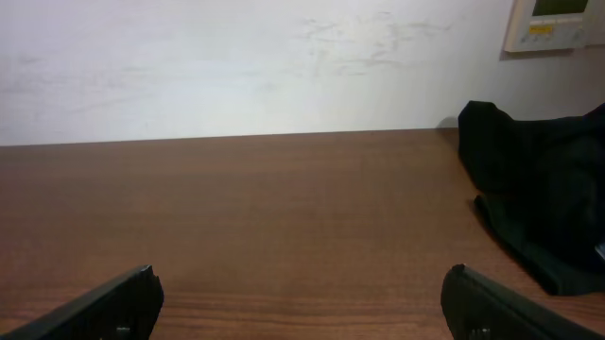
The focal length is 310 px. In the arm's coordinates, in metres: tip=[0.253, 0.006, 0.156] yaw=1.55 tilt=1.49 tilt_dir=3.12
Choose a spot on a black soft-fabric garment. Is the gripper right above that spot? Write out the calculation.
Black soft-fabric garment: pixel (534, 161)
Where the gripper would land: below the picture
Gap right in the picture ≈ 0.275 m
Gap up in the picture ≈ 0.258 m
Picture right, in the arm's axes = (cos(yaw), sin(yaw)) = (cos(1.55), sin(1.55)) = (0.021, 1.000)
Picture up, in the arm's axes = (-sin(yaw), cos(yaw)) = (-1.000, 0.021)
Move = gap right × picture right + gap up × picture up = 0.275 × (0.021, 1.000) + 0.258 × (-1.000, 0.021) = (-0.252, 0.280) m
Goal = tip + move = (0.253, 0.006) + (-0.252, 0.280) = (0.001, 0.286) m
Length of the move = √((-0.252)² + 0.280²) = 0.377 m
Lined up (within 0.02 m)? 0.377 ≥ 0.02, so no
